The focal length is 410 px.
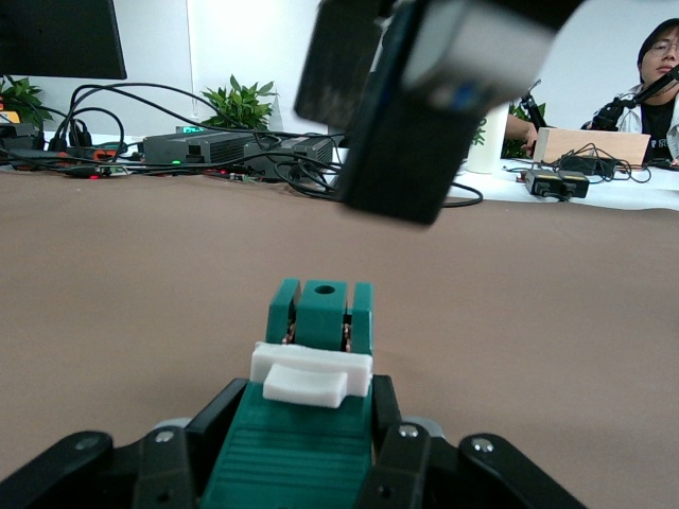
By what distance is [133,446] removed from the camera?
0.112m

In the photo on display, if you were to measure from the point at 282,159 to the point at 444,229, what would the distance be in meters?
0.317

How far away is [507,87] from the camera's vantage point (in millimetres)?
101

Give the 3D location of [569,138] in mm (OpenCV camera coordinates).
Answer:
(608, -325, 1095)

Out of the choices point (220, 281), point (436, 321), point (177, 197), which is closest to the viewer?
point (436, 321)

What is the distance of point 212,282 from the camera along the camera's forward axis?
29.5 centimetres

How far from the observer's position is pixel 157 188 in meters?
0.564

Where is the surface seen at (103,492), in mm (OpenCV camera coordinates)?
(-59, 58, 100)

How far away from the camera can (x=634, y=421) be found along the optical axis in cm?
18.0

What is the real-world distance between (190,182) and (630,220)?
0.606 meters

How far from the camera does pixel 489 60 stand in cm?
9.7

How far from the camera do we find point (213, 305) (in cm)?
26.2

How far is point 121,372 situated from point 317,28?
0.179 metres

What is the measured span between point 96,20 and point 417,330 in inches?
31.58

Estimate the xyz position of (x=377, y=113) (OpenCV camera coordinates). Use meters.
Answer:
(0.010, -0.043, 0.120)

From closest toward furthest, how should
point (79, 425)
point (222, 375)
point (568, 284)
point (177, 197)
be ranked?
1. point (79, 425)
2. point (222, 375)
3. point (568, 284)
4. point (177, 197)

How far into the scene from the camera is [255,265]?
0.326 meters

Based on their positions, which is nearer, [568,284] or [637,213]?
[568,284]

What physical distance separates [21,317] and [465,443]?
0.836 ft

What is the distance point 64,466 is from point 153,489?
0.031 meters

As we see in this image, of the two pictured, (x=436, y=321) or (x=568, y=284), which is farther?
(x=568, y=284)

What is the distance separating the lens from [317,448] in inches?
4.67

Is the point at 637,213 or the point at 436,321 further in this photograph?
the point at 637,213
